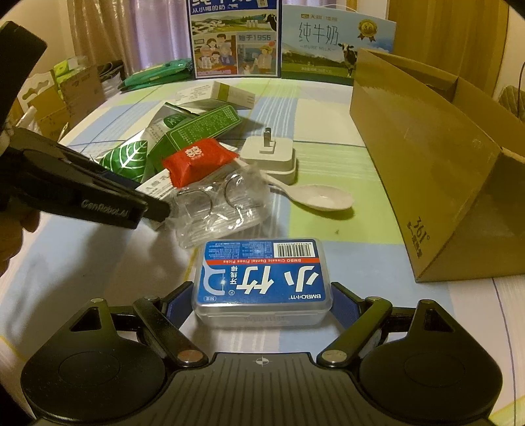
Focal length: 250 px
Horizontal position check: is the cardboard box at [447, 151] right or left of the blue label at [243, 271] in the image?
Answer: Right
With respect to the picture, does the cardboard box at [447, 151] head down or up to reach the blue label?
Answer: Down
